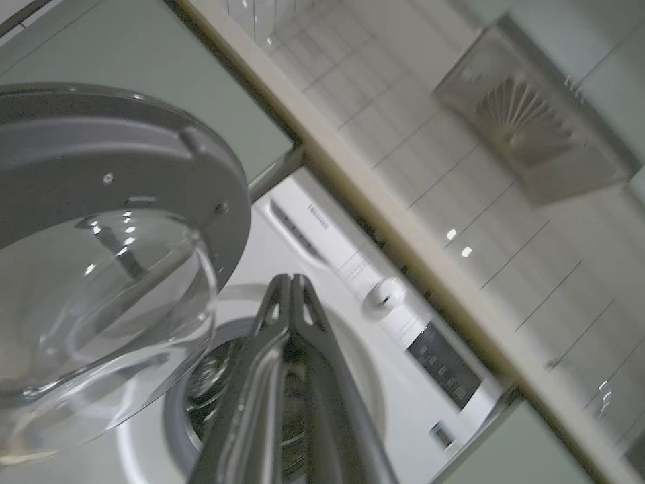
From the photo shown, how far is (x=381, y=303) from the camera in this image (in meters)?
0.53

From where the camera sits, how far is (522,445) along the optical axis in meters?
0.50

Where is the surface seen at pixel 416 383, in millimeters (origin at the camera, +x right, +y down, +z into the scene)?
(139, 212, 509)

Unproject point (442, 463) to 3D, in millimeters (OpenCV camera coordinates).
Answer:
(174, 324, 497)

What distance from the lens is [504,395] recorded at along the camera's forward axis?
0.53 m

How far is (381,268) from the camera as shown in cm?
54.7

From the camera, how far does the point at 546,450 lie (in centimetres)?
50.2

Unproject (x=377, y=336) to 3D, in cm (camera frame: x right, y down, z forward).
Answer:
(8.1, 14.4, 51.4)

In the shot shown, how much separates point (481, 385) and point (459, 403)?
0.04 meters

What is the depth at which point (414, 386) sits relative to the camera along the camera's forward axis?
0.51 meters

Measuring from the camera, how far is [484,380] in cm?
52.1

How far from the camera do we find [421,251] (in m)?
0.52

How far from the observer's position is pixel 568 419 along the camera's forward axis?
0.49m
